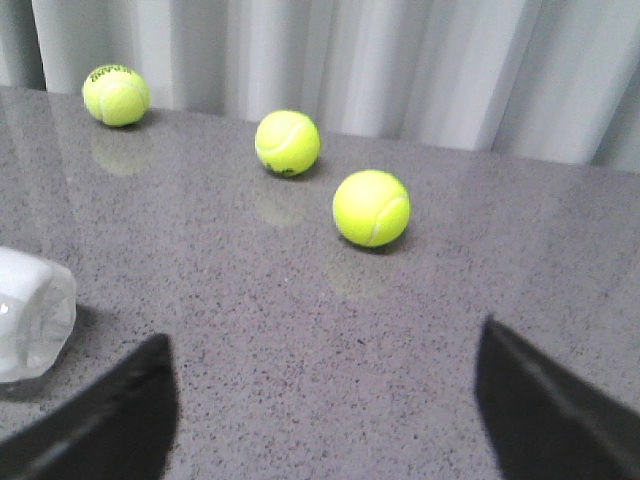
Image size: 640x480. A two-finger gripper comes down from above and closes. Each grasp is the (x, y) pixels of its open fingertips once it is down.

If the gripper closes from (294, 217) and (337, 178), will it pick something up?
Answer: No

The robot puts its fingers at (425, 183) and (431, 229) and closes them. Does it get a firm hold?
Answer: No

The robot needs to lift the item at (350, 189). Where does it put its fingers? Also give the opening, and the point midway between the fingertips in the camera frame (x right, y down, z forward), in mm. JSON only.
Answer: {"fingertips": [[324, 209], [417, 216]], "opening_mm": 81, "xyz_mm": [47, -13, 420]}

